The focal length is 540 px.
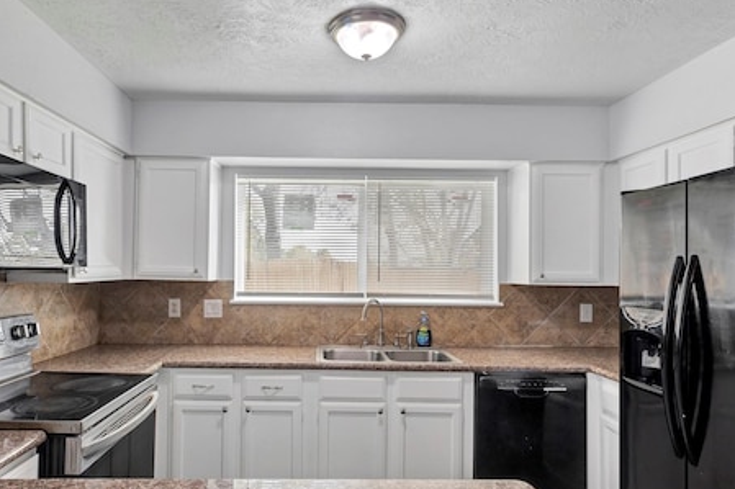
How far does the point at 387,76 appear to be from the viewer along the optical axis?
9.19 ft

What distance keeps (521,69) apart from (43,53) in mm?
2179

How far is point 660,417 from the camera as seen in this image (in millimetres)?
2022

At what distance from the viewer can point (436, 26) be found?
7.38 feet

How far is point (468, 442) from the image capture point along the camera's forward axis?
2900mm

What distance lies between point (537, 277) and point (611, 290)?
64 cm

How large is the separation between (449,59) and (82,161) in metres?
1.84

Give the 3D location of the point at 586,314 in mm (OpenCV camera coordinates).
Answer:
(1398, 460, 3620)

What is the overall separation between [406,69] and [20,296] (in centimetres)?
220

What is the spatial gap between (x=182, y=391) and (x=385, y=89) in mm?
1986

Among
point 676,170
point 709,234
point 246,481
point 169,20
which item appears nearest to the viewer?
point 246,481

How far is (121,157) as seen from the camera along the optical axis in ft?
10.0

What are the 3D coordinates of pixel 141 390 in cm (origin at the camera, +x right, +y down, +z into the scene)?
(-101, 65, 227)

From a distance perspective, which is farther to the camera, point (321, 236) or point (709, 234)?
point (321, 236)

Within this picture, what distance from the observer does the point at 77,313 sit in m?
3.02

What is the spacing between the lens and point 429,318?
3530mm

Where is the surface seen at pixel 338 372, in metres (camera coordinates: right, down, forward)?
(-0.17, 0.69, 2.86)

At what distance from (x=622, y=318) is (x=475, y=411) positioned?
976 mm

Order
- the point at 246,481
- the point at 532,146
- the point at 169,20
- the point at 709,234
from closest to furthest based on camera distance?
the point at 246,481, the point at 709,234, the point at 169,20, the point at 532,146

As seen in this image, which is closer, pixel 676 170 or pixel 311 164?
pixel 676 170

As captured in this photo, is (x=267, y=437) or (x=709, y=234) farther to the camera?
(x=267, y=437)

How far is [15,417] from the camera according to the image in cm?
166

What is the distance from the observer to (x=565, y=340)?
3602 mm
